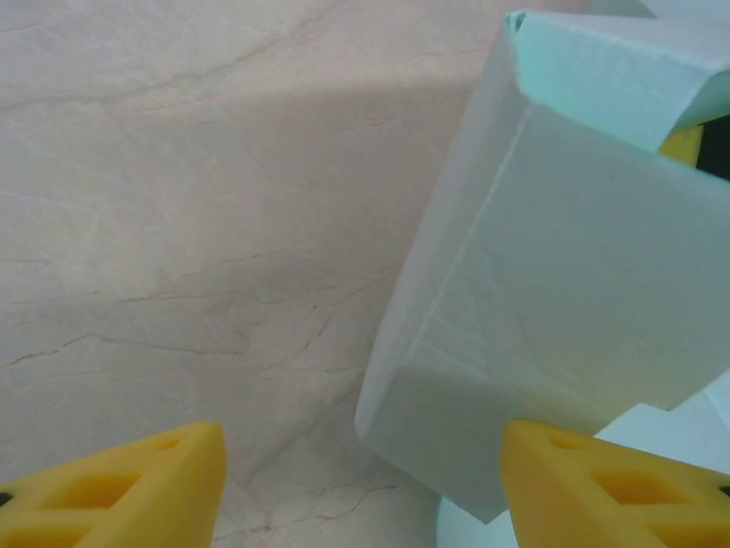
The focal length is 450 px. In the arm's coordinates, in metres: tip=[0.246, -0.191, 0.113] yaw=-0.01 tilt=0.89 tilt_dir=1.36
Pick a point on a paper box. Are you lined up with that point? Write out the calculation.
Paper box: at (561, 297)
Going straight down, the gripper lands at: (305, 457)
Gap right in the picture ≈ 0.025 m
Gap up in the picture ≈ 0.021 m
Picture right, in the arm's axes = (cos(yaw), sin(yaw)) = (cos(-0.01), sin(-0.01)) = (1.000, -0.010)
Picture up, in the arm's axes = (-sin(yaw), cos(yaw)) = (0.010, 1.000)
Move = gap right * picture right + gap up * picture up = 0.025 * (1.000, -0.010) + 0.021 * (0.010, 1.000) = (0.025, 0.021) m
Goal = tip + move = (0.246, -0.191) + (0.025, 0.021) = (0.271, -0.170) m
Distance to move = sqrt(0.025^2 + 0.021^2) = 0.033 m
Lined up (within 0.02 m)? 0.033 >= 0.02, so no
